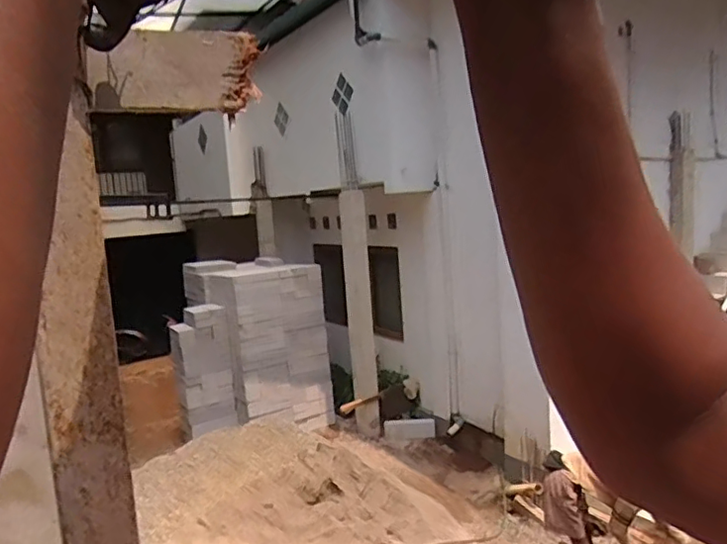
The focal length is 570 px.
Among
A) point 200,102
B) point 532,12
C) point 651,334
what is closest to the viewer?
point 532,12

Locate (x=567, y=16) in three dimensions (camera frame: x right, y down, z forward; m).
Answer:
(0.081, -0.102, 0.228)

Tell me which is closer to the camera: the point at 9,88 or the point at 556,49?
the point at 9,88

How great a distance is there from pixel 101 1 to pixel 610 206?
0.259 meters

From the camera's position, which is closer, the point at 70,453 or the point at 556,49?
the point at 556,49

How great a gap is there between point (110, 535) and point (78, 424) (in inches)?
2.56

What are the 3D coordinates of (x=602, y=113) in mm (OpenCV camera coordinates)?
(104, -69, 248)

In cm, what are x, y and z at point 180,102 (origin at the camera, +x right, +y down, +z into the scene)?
(-10.4, -9.6, 32.4)

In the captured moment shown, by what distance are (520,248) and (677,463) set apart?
12.5 cm

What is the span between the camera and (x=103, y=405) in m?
0.305

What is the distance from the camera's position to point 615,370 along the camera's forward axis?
0.907 ft

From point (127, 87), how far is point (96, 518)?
235 millimetres

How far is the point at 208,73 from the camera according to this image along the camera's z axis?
33.1 centimetres

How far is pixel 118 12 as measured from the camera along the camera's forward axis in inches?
10.86

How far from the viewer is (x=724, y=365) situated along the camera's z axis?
0.269 m

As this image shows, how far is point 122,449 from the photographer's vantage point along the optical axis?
1.020ft

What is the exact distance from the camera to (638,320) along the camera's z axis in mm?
273

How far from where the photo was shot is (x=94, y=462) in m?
0.305

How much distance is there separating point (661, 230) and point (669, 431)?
3.77 inches

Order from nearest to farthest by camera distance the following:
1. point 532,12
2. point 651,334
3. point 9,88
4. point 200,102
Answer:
point 9,88 → point 532,12 → point 651,334 → point 200,102

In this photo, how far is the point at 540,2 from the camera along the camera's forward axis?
229mm

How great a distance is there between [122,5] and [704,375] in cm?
32.6
